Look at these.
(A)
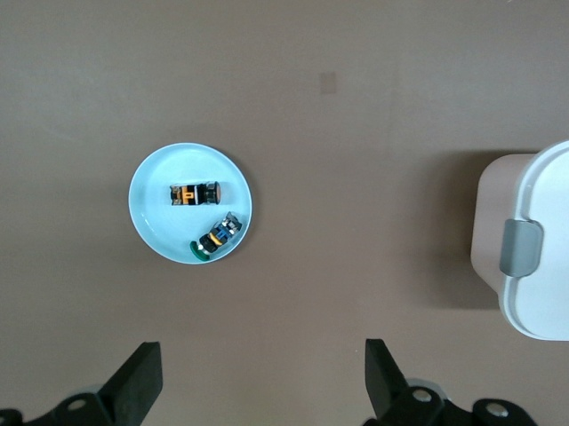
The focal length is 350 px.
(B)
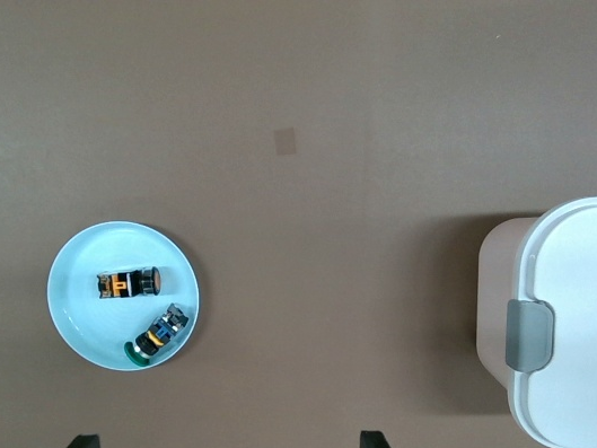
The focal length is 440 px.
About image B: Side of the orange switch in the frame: left.
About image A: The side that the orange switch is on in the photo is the left.
